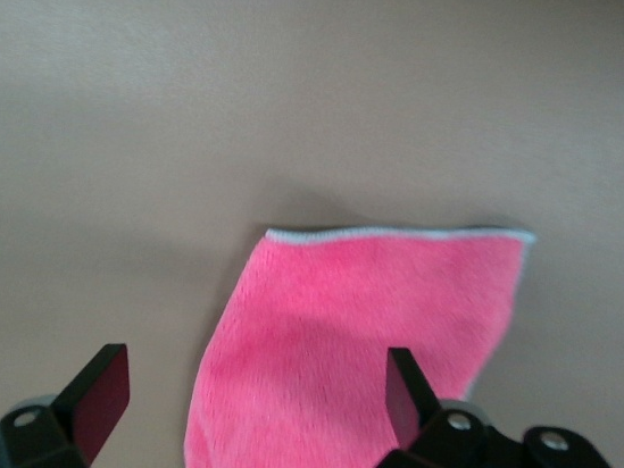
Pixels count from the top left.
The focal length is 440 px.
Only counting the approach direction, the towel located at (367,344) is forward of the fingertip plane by 8.1 centimeters.
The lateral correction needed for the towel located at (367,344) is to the right.
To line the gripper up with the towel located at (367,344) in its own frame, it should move 5.5 centimeters right and 3.4 centimeters down.
